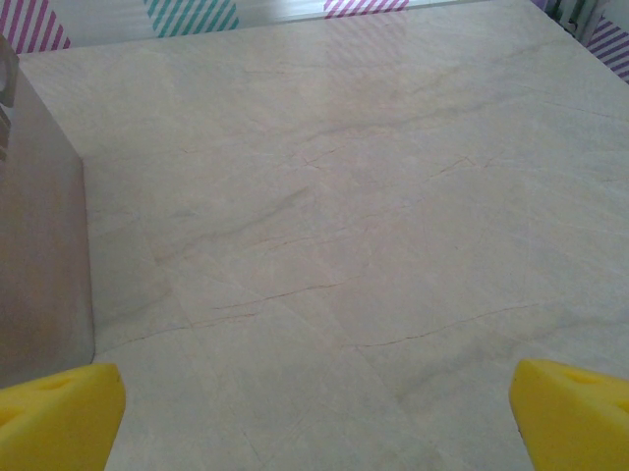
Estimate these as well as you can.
The picture puts the surface at x=463, y=344 at a depth of 17 cm.
Depth comparison of the surface at x=37, y=355 and the surface at x=551, y=334: the farther is the surface at x=551, y=334.
The picture puts the surface at x=261, y=394 at a depth of 16 cm.
